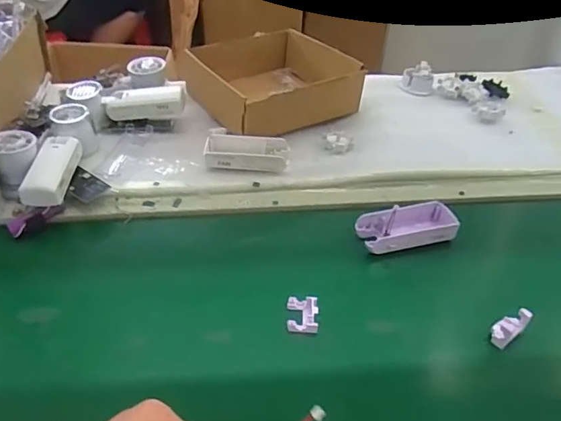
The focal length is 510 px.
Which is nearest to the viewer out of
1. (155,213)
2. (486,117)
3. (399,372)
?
(399,372)

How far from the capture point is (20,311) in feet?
1.67

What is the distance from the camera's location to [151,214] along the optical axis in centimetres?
61.3

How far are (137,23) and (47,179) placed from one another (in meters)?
1.51

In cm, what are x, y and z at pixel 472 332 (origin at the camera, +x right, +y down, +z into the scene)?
(18.9, 12.0, 52.0)

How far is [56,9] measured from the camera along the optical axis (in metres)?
1.66

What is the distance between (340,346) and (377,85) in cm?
47.8

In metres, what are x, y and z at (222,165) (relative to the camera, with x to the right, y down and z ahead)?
(-0.075, -0.057, 0.657)

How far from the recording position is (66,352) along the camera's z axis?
0.49 m

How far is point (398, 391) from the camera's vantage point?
17.82 inches

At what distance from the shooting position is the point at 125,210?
2.012 feet

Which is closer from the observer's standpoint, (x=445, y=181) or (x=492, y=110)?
(x=445, y=181)

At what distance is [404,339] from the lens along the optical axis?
49.7cm

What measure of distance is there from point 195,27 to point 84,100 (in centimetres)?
119.1

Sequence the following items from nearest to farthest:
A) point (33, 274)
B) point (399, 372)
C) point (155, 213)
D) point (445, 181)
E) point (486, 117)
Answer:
point (399, 372), point (33, 274), point (155, 213), point (445, 181), point (486, 117)

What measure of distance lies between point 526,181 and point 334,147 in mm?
249

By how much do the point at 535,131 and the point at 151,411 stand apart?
68.7 cm

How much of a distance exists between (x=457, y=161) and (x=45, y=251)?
0.55 metres

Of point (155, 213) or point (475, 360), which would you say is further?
point (155, 213)

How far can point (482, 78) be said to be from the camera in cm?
86.4

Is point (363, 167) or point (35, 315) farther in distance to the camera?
point (363, 167)

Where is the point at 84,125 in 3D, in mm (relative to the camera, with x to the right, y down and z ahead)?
(-261, -113, 669)

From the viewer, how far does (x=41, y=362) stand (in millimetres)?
476
